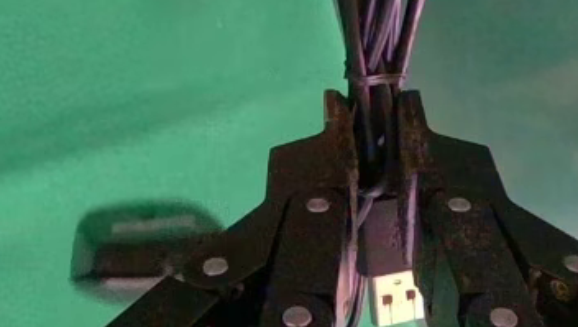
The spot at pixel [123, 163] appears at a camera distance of 0.410 m.
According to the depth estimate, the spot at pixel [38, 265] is 0.393 m from the camera.
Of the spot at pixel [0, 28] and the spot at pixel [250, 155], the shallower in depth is the spot at pixel [0, 28].
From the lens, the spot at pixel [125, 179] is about 0.411 m away.
